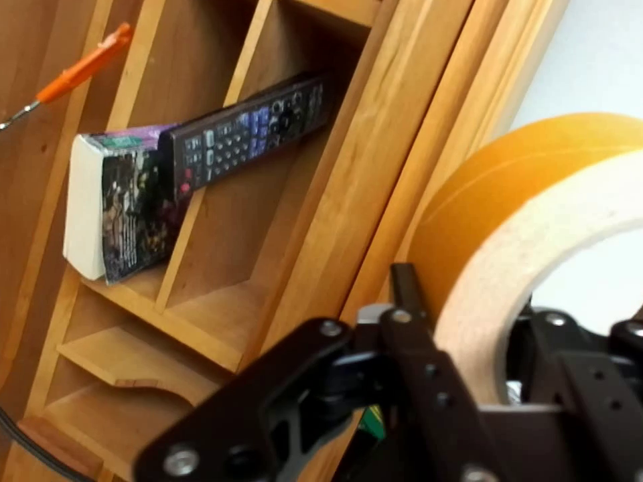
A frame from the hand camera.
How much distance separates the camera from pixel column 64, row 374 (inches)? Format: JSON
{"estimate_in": 17.9}
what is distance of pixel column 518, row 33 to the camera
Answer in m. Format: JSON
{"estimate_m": 0.253}
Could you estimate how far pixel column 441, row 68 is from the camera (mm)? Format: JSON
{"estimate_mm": 275}
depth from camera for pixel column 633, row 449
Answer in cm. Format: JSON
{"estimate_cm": 7.1}
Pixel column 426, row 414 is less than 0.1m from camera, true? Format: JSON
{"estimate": true}
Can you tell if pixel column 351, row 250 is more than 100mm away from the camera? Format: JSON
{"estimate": true}
